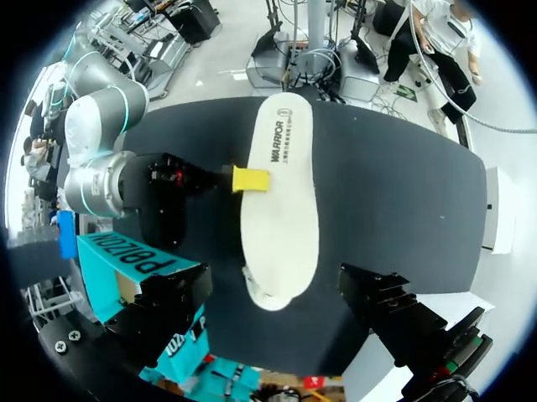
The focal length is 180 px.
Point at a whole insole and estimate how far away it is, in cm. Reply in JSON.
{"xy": [281, 193], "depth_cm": 18.5}
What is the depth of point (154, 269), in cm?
26.3
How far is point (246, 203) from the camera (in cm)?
18.9
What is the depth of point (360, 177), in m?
0.303
